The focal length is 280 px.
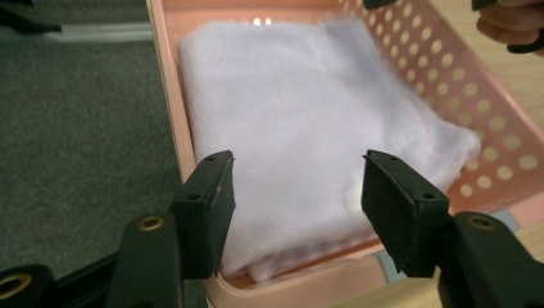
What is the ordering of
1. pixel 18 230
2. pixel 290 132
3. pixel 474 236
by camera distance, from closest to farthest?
pixel 474 236
pixel 290 132
pixel 18 230

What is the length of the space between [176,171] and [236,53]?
71.8cm

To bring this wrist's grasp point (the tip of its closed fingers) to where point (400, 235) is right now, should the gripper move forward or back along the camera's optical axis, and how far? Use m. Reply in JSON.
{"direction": "back", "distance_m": 0.038}

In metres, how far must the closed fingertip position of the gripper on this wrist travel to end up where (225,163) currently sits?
0.034

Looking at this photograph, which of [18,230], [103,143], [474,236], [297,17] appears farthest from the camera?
[103,143]

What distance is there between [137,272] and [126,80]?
3.603ft

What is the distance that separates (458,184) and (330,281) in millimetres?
168

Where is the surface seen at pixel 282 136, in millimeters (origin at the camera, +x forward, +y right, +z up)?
(193, 7, 12)

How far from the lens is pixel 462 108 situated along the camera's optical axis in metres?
0.214

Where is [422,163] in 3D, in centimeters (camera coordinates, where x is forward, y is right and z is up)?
(20.6, 11.2, -0.7)

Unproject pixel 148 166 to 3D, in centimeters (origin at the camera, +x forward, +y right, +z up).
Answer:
(85.6, -38.2, -3.7)

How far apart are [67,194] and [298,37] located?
0.818 m

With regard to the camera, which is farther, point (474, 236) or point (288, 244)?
point (288, 244)

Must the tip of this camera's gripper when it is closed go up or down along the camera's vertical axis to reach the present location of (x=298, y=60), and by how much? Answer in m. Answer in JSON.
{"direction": "up", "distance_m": 0.087}

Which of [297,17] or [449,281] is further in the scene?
[297,17]

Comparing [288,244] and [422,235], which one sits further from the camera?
[288,244]

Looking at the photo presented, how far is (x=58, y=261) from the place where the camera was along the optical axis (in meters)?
0.692

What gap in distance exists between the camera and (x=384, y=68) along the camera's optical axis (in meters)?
0.256

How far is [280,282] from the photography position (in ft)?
0.357

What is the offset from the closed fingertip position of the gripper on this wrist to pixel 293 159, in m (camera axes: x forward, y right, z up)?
(0.074, 0.004, 0.004)

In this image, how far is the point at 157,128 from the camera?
0.923m

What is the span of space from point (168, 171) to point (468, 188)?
2.639 feet

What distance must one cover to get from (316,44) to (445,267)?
0.750 feet

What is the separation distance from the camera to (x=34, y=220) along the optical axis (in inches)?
28.50

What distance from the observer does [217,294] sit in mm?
94

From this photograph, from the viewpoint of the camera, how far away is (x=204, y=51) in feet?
0.687

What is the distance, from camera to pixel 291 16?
0.316 m
